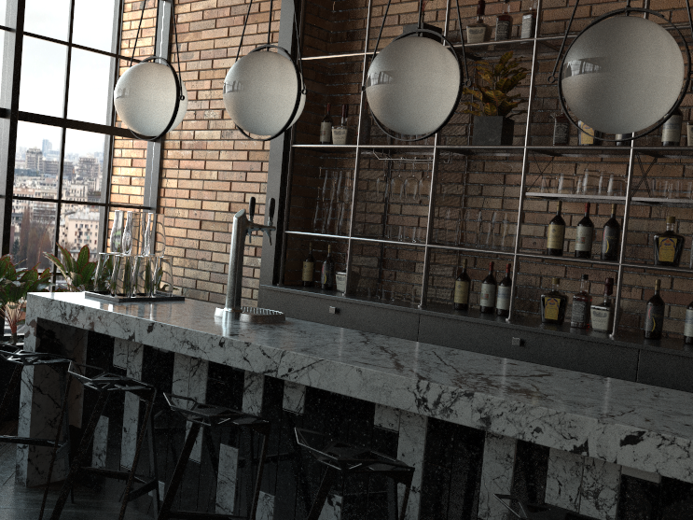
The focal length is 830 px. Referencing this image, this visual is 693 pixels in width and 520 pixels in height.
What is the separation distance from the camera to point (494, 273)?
4945 millimetres

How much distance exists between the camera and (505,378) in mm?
2634

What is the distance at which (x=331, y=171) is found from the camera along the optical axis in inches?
213

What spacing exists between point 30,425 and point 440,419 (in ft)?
6.91

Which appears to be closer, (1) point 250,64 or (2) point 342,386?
(2) point 342,386

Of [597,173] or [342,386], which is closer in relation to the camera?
[342,386]

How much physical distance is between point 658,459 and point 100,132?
4763mm

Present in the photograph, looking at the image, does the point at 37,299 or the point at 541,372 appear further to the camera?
the point at 37,299

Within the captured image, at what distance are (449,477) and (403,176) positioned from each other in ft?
9.74

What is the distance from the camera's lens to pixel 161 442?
3.52m

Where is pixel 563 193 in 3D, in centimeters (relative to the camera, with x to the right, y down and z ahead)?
(113, -35, 435)

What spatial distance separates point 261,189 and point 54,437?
2.29 m

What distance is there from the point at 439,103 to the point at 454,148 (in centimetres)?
194

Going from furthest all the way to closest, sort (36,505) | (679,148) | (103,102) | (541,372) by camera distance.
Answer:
1. (103,102)
2. (679,148)
3. (36,505)
4. (541,372)

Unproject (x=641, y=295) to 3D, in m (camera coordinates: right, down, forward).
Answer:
(1.55, 0.19, 4.41)

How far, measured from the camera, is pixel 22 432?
3823 mm

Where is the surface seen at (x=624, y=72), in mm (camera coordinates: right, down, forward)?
(766, -518, 2312)

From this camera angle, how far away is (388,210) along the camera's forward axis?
214 inches

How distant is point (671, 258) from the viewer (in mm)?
4092

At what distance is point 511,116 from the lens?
4.69 m

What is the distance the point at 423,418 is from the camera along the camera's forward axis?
2.71m

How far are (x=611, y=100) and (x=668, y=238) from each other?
196 centimetres

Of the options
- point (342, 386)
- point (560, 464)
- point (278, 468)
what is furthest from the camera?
point (278, 468)
